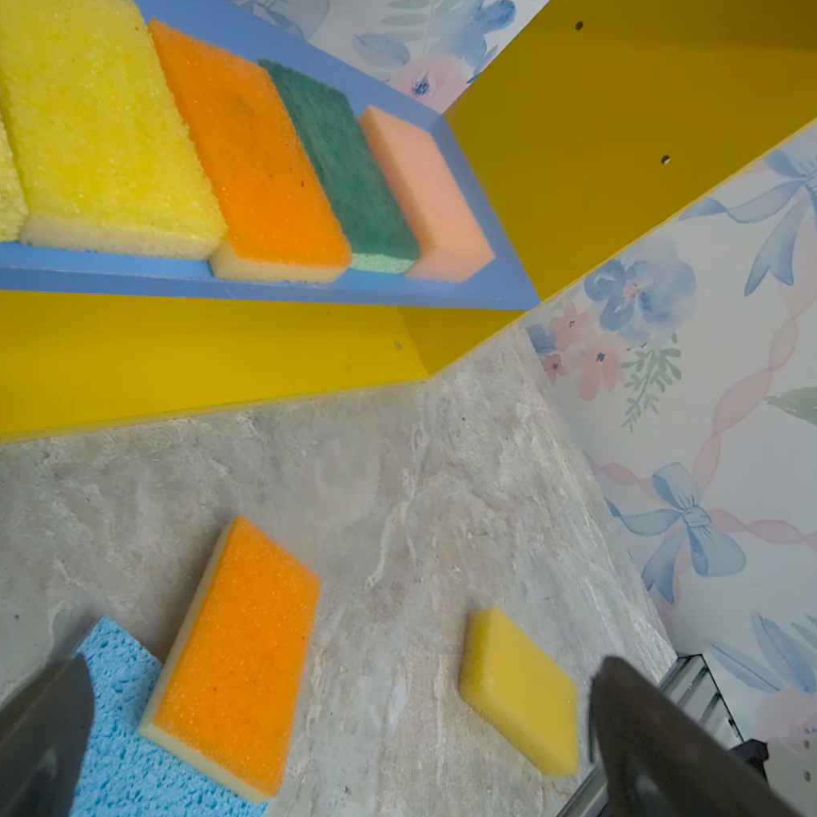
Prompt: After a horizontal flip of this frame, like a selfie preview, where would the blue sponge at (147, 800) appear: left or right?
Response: right

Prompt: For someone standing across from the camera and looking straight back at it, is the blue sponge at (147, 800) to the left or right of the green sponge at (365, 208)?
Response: right

